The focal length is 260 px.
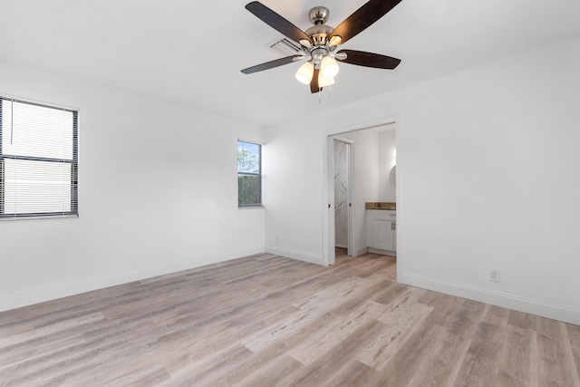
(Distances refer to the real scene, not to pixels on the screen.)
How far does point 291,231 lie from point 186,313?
2.46 m

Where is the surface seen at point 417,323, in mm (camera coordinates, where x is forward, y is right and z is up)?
(2342, 1138, -1158)

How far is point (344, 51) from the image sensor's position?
197 centimetres

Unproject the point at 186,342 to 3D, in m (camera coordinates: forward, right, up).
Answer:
(2.08, -0.82, -1.18)

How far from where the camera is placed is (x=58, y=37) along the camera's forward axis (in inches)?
89.4

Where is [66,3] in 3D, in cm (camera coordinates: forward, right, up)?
(188, -160, 136)

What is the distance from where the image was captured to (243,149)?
16.3ft

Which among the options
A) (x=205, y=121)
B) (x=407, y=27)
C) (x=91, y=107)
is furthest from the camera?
(x=205, y=121)

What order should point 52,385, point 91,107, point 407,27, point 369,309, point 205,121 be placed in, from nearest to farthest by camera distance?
point 52,385 → point 407,27 → point 369,309 → point 91,107 → point 205,121

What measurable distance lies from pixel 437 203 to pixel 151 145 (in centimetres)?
383

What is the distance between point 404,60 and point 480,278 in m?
2.42

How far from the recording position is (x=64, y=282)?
300cm

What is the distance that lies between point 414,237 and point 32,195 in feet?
14.5

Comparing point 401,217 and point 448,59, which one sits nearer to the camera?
point 448,59

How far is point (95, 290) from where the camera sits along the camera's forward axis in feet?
10.4

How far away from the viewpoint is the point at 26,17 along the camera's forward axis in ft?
6.63

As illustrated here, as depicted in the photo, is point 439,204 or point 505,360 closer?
point 505,360

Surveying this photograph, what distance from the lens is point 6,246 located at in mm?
2693

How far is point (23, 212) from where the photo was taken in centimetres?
282

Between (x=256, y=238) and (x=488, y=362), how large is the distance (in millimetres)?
3855

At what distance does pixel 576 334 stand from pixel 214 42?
3.91 metres

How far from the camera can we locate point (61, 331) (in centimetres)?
225
